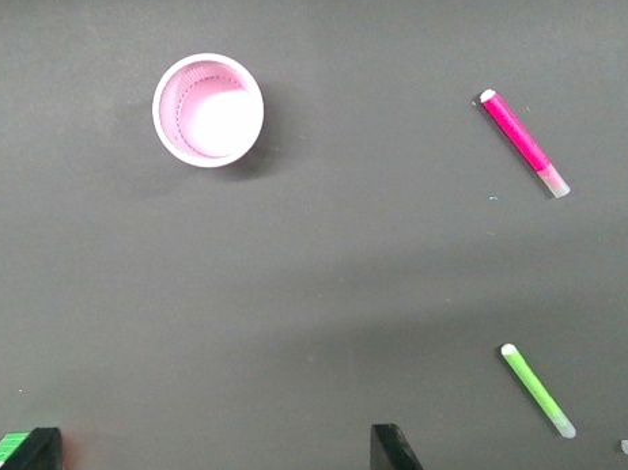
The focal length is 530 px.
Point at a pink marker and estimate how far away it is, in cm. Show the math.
Position in the image: (496, 106)
Edges: (484, 91), (565, 193)
Size in pixels = √((565 - 484)² + (193 - 91)²) = 130 px
Actual size ≈ 13.6 cm
Distance from the camera = focal length · actual size / size in pixels = 530 · 13.6 / 130 = 55.4 cm
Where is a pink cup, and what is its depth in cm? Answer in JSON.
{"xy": [207, 98], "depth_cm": 51.6}
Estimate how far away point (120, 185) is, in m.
0.54
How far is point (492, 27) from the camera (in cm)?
50.6
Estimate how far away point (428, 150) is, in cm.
53.0
